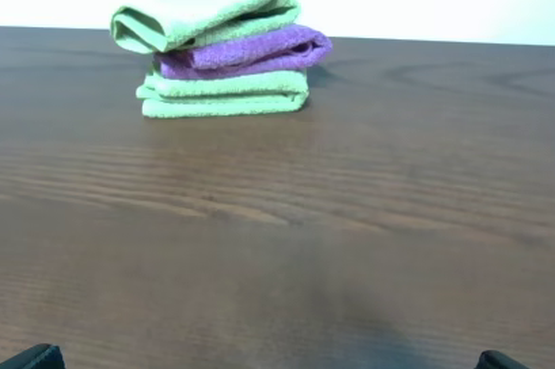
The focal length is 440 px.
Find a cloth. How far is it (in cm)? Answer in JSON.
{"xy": [166, 23], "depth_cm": 35.0}
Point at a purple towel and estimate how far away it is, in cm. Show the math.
Position in the image: (289, 49)
Edges: (162, 69), (328, 41)
Apparent size = √((328 - 162)² + (69 - 41)²) = 168 px
Physical size ≈ 15.9 cm
Distance = focal length · physical size / apparent size = 440 · 15.9 / 168 = 41.6 cm
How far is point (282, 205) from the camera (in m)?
0.34
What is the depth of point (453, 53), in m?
0.53
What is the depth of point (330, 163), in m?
0.38
